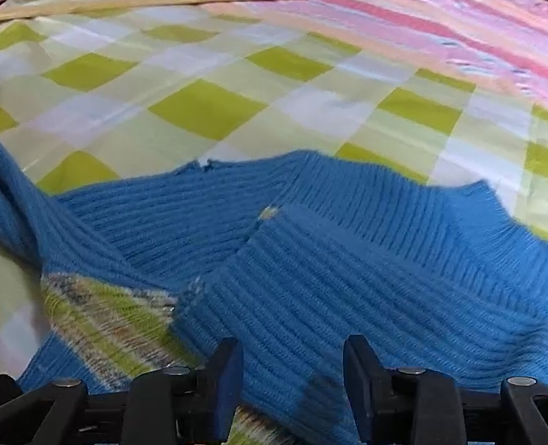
I'd like the distance from the camera to the spot at pixel <242, 83>. Give it in inches. Tell me briefly.
Answer:
Depth: 13.8 inches.
I'd like the distance from the camera to the spot at pixel <545, 7>. Give it in inches. Tell me briefly.
Answer:
Depth: 33.6 inches.
I'd like the distance from the camera to the spot at pixel <131, 369>. Give it in inches. Tell me briefly.
Answer:
Depth: 6.4 inches.
I'd like the distance from the camera to the spot at pixel <228, 96>. Give it in inches. Tell me briefly.
Answer:
Depth: 13.1 inches.
I'd like the distance from the camera to the spot at pixel <158, 64>. Give it in inches. Tell me briefly.
Answer:
Depth: 14.3 inches.
